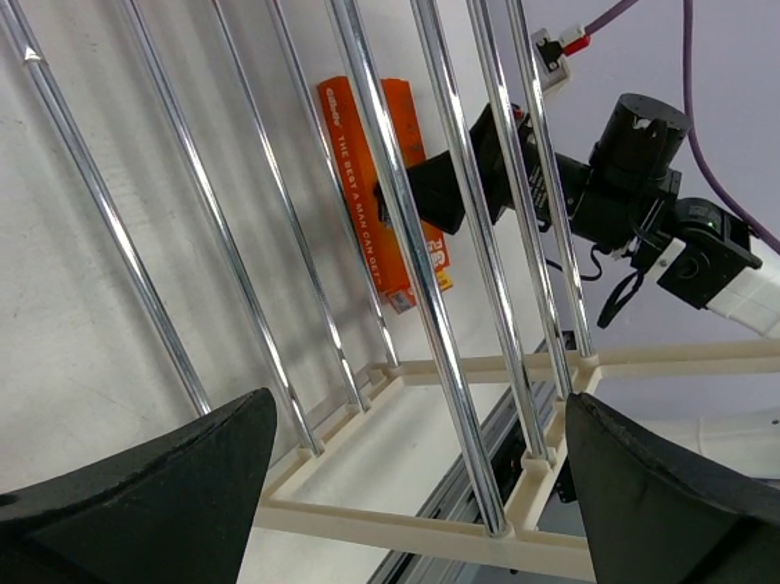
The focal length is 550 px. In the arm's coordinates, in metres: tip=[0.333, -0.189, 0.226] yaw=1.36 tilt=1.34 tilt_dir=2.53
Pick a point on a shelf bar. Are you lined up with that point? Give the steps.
Shelf bar: at (349, 31)
Where the gripper would land if lowered straight down: (56, 421)
Gap right in the image ≈ -0.027 m (as if seen from straight overhead; perspective puts the point's pixel right of the landing spot)
Gap up in the image ≈ 0.104 m
Image right, in the arm's axes = (cos(yaw), sin(yaw)) = (cos(1.36), sin(1.36)) = (0.209, 0.978)
Image up, in the arm's axes = (-sin(yaw), cos(yaw)) = (-0.978, 0.209)
Move = gap right * image right + gap up * image up = -0.027 * (0.209, 0.978) + 0.104 * (-0.978, 0.209) = (-0.107, -0.005) m
Goal = tip + move = (0.333, -0.189) + (-0.107, -0.005) = (0.226, -0.194) m
Length of the move = sqrt((-0.107)^2 + (-0.005)^2) = 0.107 m
Lined up (within 0.02 m)? 0.107 >= 0.02, so no
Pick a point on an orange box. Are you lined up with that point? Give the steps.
Orange box: at (380, 248)
Where the gripper would land if lowered straight down: (56, 421)
Gap right in the image ≈ 0.203 m
Gap up in the image ≈ 0.154 m
Image right, in the arm's axes = (cos(yaw), sin(yaw)) = (cos(1.36), sin(1.36)) = (0.209, 0.978)
Image up, in the arm's axes = (-sin(yaw), cos(yaw)) = (-0.978, 0.209)
Move = gap right * image right + gap up * image up = 0.203 * (0.209, 0.978) + 0.154 * (-0.978, 0.209) = (-0.108, 0.231) m
Goal = tip + move = (0.333, -0.189) + (-0.108, 0.231) = (0.225, 0.042) m
Length of the move = sqrt((-0.108)^2 + 0.231^2) = 0.255 m
Lined up (within 0.02 m)? 0.255 >= 0.02, so no
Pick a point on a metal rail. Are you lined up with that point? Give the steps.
Metal rail: at (25, 47)
Where the gripper would land if lowered straight down: (56, 421)
Gap right in the image ≈ -0.043 m
Gap up in the image ≈ 0.174 m
Image right, in the arm's axes = (cos(yaw), sin(yaw)) = (cos(1.36), sin(1.36)) = (0.209, 0.978)
Image up, in the arm's axes = (-sin(yaw), cos(yaw)) = (-0.978, 0.209)
Move = gap right * image right + gap up * image up = -0.043 * (0.209, 0.978) + 0.174 * (-0.978, 0.209) = (-0.179, -0.006) m
Goal = tip + move = (0.333, -0.189) + (-0.179, -0.006) = (0.154, -0.195) m
Length of the move = sqrt((-0.179)^2 + (-0.006)^2) = 0.179 m
Lined up (within 0.02 m)? 0.179 >= 0.02, so no
